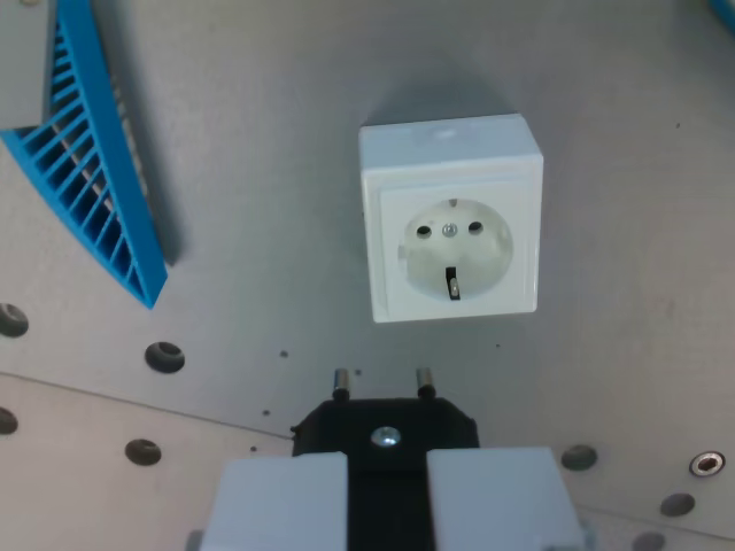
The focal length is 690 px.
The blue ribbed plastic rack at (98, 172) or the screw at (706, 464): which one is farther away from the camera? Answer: The screw
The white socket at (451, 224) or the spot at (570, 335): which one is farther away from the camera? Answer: The spot at (570, 335)
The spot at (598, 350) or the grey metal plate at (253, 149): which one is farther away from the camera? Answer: The spot at (598, 350)
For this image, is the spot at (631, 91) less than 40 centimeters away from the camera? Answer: Yep
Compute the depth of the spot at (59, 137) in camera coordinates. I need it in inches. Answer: About 9.6 inches
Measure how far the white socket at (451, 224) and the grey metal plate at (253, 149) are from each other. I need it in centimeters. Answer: About 8.5 centimeters
